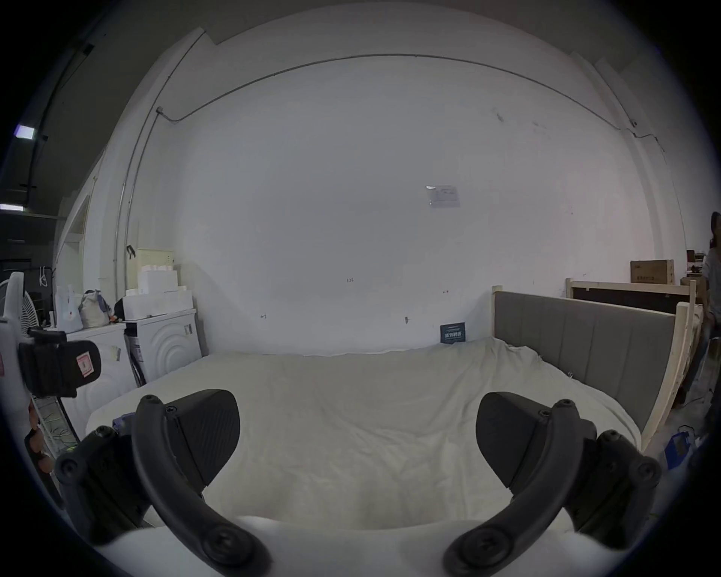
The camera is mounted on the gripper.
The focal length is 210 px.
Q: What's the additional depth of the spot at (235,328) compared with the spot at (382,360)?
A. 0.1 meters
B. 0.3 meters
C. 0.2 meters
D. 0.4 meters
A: B.
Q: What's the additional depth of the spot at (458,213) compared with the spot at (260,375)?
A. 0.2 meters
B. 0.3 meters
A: B.
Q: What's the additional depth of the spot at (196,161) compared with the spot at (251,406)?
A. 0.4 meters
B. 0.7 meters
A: B.
